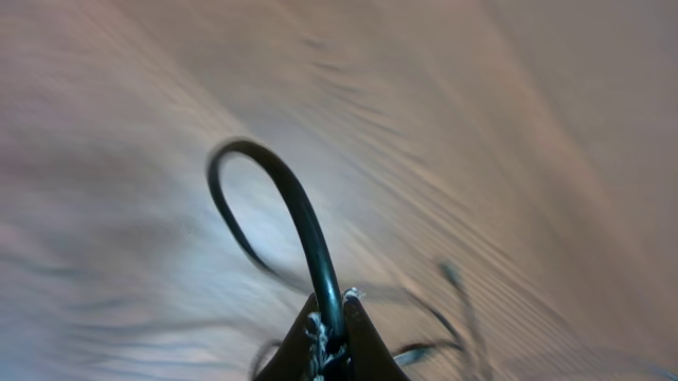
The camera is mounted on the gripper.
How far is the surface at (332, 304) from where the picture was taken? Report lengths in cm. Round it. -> 8
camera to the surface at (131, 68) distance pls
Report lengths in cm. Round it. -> 27
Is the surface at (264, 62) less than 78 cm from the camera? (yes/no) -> Yes.
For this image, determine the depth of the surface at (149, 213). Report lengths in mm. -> 264
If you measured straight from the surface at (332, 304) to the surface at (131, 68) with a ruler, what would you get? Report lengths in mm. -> 273
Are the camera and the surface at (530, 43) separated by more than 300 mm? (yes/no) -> Yes.
